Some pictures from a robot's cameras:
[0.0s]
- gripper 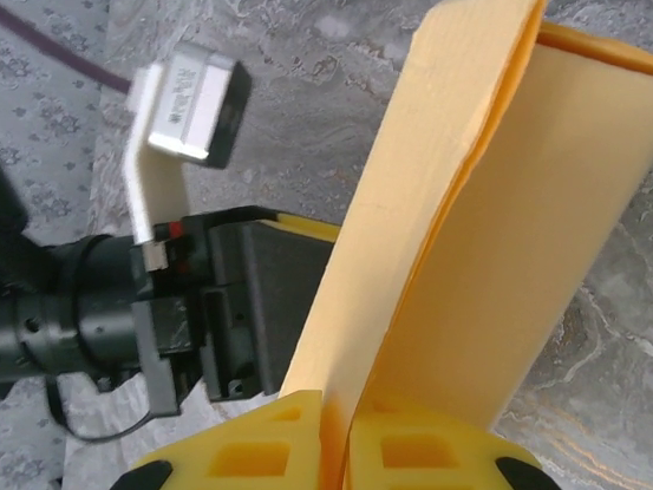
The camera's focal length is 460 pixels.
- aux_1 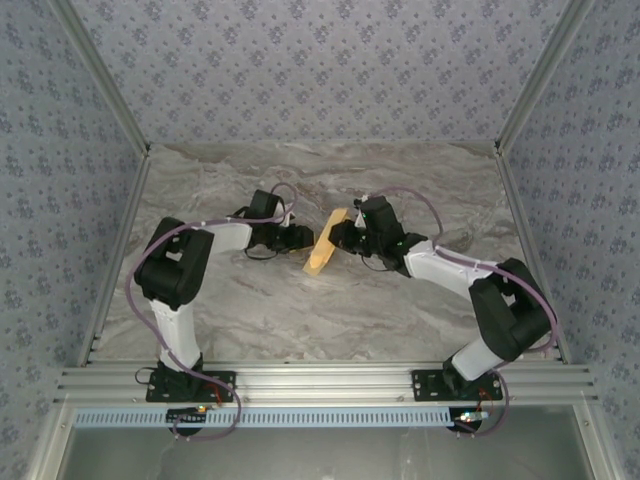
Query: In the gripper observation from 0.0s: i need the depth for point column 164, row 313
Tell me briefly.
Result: 0.152 m from the camera.
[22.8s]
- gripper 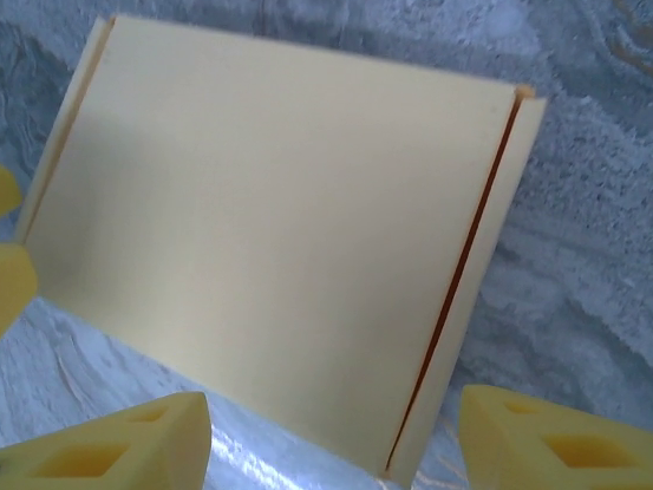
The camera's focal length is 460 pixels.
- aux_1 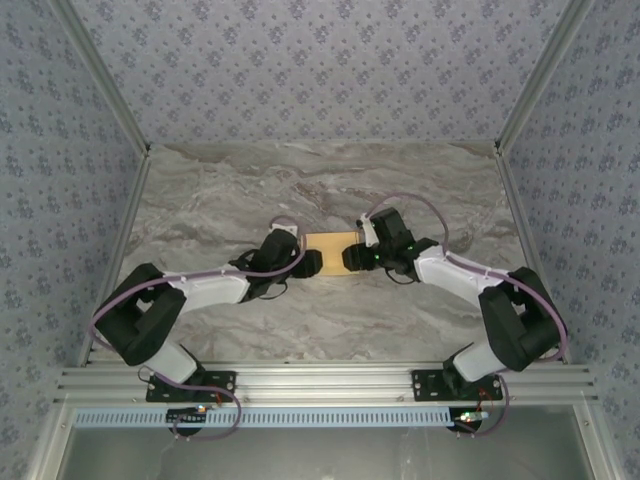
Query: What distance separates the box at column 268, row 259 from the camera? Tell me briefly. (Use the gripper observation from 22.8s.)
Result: Roughly 0.128 m.
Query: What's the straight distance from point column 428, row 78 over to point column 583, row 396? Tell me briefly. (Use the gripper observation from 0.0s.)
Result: ~0.135 m
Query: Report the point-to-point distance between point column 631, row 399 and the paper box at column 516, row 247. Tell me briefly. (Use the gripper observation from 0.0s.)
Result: approx 0.099 m
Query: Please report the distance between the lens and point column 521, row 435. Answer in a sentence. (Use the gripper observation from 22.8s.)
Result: The depth is 0.070 m.
